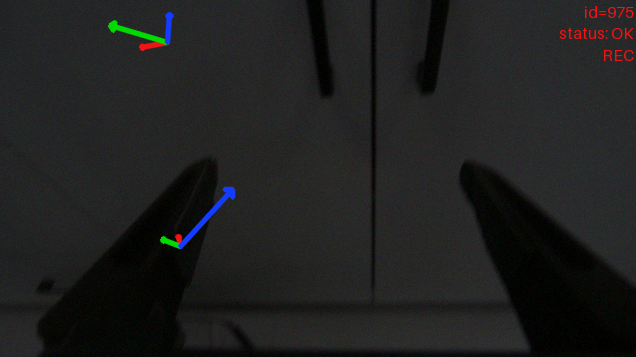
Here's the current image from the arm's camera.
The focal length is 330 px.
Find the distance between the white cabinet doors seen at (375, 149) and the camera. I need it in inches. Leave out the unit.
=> 12.7
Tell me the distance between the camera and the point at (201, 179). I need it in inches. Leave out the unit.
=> 4.3
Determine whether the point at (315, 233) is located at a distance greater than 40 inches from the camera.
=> no
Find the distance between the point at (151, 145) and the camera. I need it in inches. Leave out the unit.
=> 13.4
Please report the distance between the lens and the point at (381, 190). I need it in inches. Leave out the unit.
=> 14.3
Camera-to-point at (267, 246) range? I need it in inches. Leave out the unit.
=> 18.6
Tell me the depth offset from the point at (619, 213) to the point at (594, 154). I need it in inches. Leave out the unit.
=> -2.3
